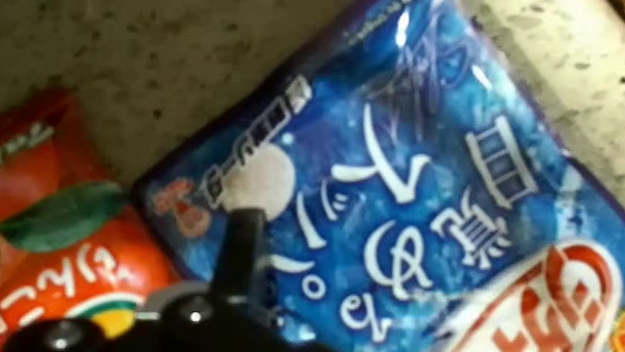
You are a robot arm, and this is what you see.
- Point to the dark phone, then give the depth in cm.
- I'd need a view that shows the dark phone, and this one doesn't.
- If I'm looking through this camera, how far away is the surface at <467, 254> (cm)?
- 16.4 cm.
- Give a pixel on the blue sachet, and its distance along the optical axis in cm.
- <391, 226>, 16.5 cm
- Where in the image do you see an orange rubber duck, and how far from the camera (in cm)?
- No orange rubber duck in view, so I can't say.
